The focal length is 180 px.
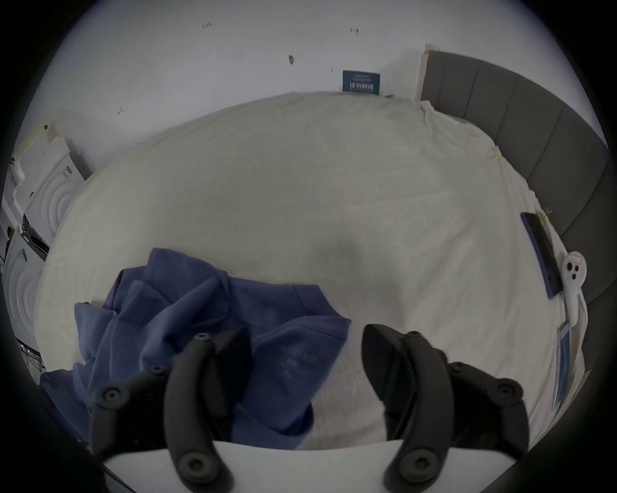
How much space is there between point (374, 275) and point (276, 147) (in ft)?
0.85

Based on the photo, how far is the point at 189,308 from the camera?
0.419 feet

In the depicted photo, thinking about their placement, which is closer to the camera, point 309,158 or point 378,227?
point 378,227

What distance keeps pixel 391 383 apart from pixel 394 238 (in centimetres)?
13.5

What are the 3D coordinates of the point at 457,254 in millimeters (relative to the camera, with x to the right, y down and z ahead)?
(158, 8, 153)

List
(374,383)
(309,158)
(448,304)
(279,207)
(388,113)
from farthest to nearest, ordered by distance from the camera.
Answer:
(388,113)
(309,158)
(279,207)
(448,304)
(374,383)

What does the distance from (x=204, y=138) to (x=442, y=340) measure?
22.54 inches

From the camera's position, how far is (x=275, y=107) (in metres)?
0.47

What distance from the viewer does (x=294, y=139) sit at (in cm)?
29.4

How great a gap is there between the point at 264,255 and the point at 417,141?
35.0 cm

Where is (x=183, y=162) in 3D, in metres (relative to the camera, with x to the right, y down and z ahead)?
(-0.259, -0.174, 0.295)

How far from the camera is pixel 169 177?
26.8cm

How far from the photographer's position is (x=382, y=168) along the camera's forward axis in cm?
23.0

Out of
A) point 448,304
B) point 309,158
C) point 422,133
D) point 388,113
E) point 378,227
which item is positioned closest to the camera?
point 448,304

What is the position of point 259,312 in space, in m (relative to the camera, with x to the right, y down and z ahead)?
(-0.041, 0.055, 0.142)

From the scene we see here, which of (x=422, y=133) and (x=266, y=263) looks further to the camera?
(x=422, y=133)

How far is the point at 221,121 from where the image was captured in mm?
437

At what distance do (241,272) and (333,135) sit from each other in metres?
0.29

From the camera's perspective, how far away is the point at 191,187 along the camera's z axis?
238 millimetres

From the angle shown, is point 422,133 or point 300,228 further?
point 422,133

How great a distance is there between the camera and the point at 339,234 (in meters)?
0.18

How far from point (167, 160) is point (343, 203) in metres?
0.43

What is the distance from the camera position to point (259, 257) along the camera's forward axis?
0.17m
